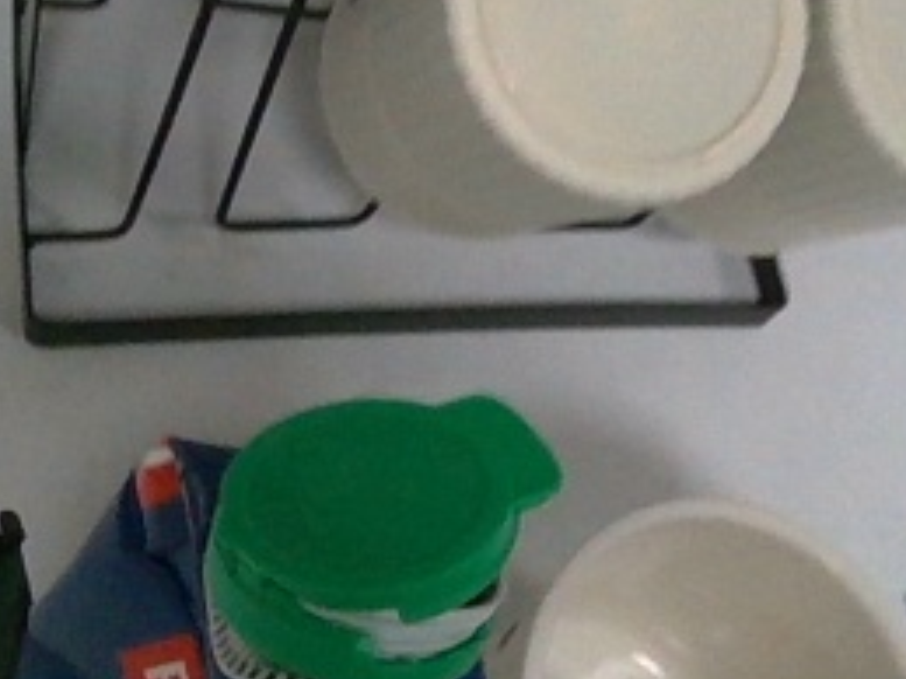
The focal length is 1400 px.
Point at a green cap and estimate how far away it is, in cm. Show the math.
Location: (365, 526)
Endpoints: (302, 672), (426, 406)
Span in the image = sqrt((426 - 302)^2 + (672 - 406)^2) = 293 px
Actual span ≈ 3.0 cm
Distance from the camera = focal length * actual span / span in the image = 1400 * 3.0 / 293 = 14.3 cm
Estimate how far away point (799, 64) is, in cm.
26.9
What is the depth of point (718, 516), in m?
0.29
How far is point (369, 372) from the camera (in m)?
0.39
